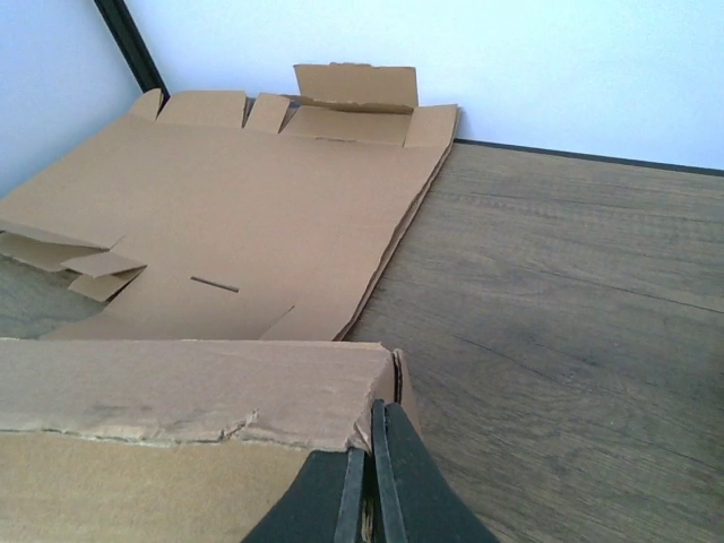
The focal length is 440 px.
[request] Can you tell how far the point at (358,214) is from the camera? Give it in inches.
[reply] The depth is 17.6 in.
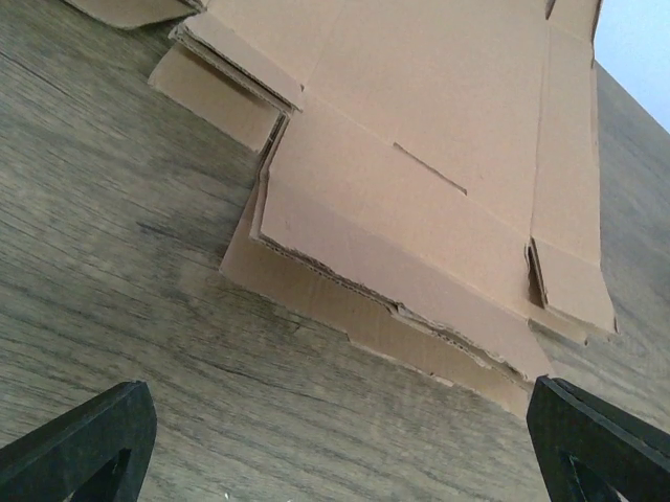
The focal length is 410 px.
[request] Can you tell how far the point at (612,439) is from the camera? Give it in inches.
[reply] The depth is 2.6 in.
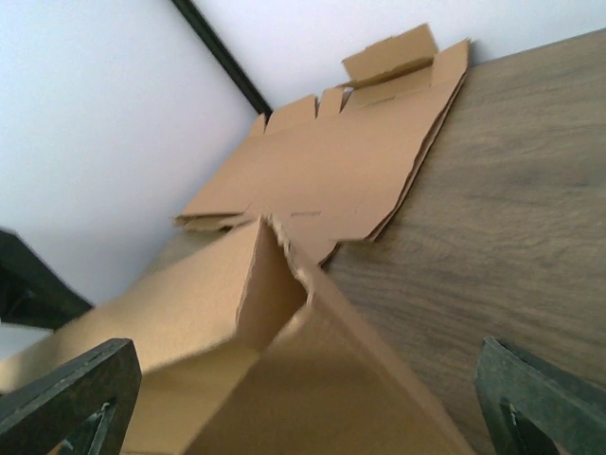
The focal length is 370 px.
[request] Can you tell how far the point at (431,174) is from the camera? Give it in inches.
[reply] The depth is 16.3 in.
